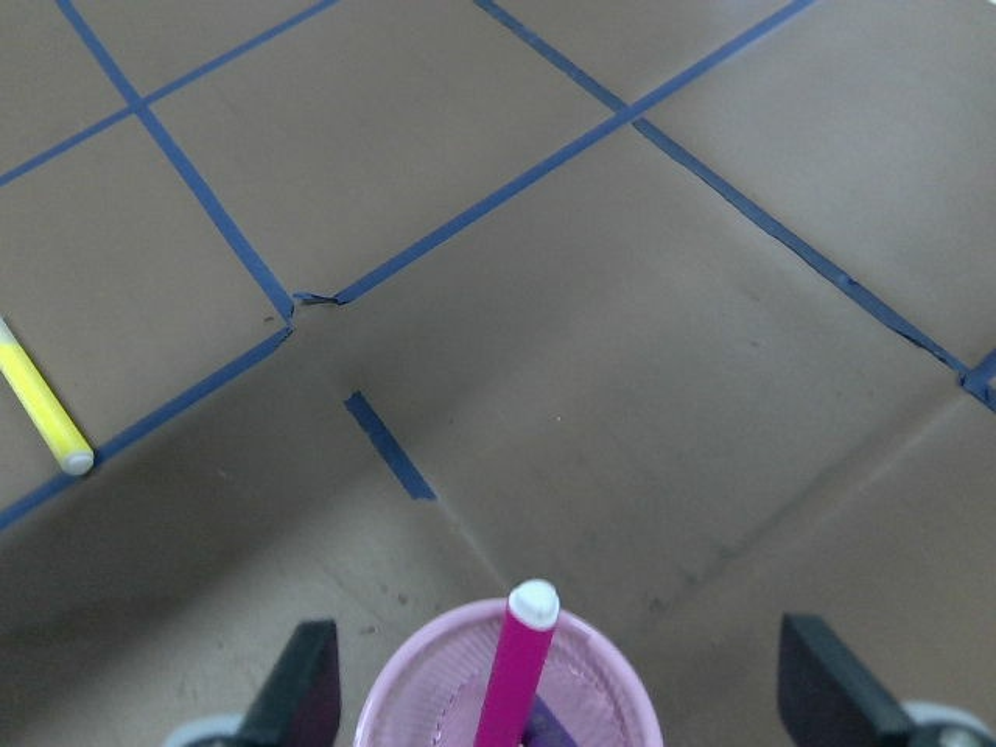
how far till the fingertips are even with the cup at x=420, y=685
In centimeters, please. Estimated 7 centimeters.
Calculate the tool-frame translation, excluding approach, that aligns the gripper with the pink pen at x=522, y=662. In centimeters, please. It's 1 centimeter to the left and 3 centimeters down.
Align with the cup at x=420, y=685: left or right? Left!
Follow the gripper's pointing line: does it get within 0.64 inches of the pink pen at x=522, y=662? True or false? False
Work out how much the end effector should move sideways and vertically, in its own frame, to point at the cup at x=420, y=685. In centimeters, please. To line the gripper up with the cup at x=420, y=685 in its own frame, it should move 4 centimeters left and 5 centimeters down.
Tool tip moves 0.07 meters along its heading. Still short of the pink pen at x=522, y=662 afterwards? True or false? False
